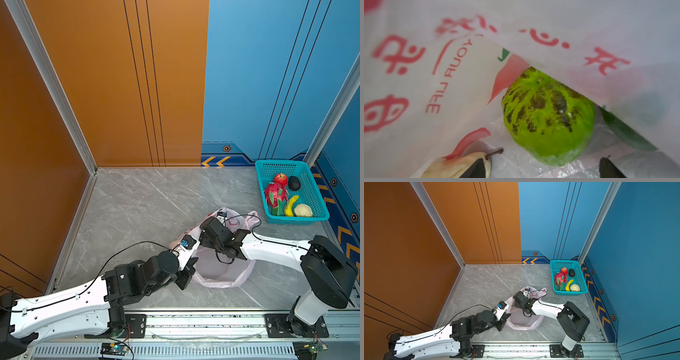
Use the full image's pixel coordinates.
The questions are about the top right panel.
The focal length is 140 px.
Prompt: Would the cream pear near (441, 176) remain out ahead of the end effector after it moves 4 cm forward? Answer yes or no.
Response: No

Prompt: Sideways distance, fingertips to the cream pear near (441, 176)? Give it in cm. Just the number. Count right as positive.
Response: -9.3

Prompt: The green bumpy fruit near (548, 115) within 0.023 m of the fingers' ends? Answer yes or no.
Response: No

